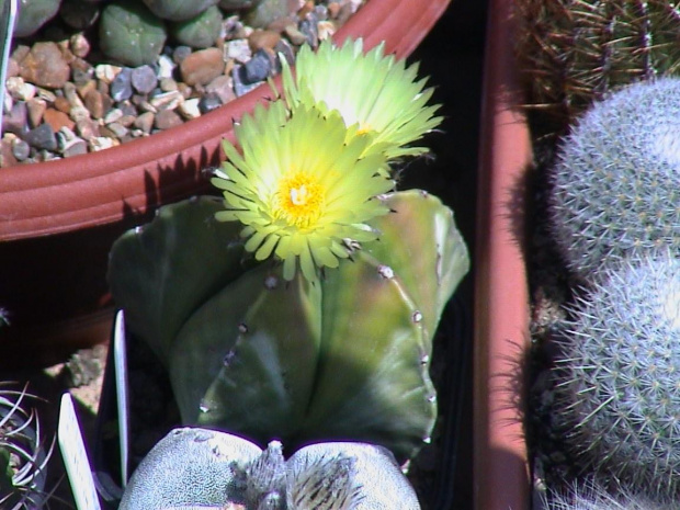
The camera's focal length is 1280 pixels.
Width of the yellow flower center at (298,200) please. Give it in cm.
1.4 centimeters
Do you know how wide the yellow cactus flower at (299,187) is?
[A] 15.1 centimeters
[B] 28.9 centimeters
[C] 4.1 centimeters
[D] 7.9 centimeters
[C] 4.1 centimeters
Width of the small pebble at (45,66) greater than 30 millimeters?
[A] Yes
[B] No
[B] No
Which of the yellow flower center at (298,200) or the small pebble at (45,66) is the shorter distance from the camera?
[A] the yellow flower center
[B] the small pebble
[A] the yellow flower center
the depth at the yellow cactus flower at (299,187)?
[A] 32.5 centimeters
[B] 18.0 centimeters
[A] 32.5 centimeters
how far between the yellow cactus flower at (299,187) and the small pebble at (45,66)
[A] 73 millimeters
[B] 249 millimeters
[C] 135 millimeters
[C] 135 millimeters
